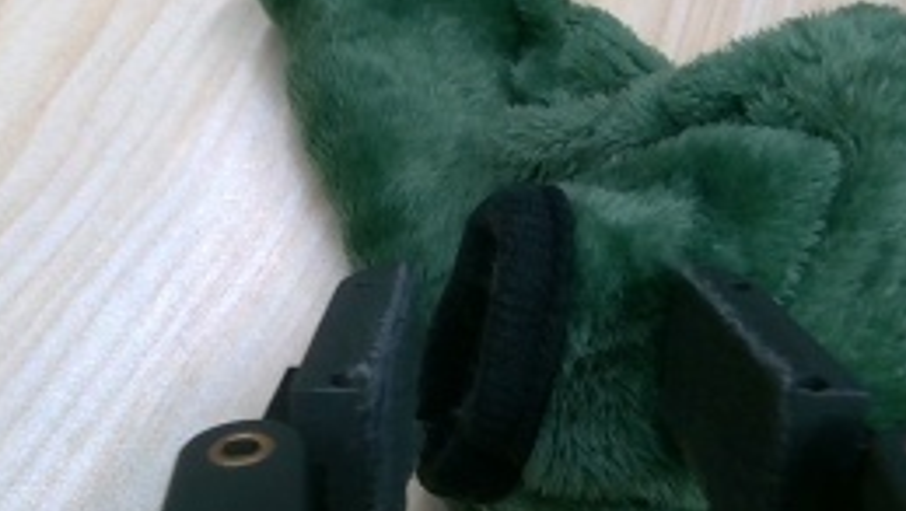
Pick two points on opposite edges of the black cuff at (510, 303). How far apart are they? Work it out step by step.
Physical span ≈ 4.4 cm
Opposite edges: (447, 494), (550, 185)
Span in pixels = √((550 - 447)² + (494 - 185)²) = 326 px
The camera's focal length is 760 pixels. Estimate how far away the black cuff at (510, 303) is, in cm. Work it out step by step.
Distance from the camera = focal length · physical span / span in pixels = 760 · 4.4 / 326 = 10.3 cm
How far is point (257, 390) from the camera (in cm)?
14.9
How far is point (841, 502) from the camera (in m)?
0.073
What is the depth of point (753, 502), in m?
0.077
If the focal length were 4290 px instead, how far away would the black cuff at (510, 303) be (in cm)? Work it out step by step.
Distance from the camera = focal length · physical span / span in pixels = 4290 · 4.4 / 326 = 57.9 cm
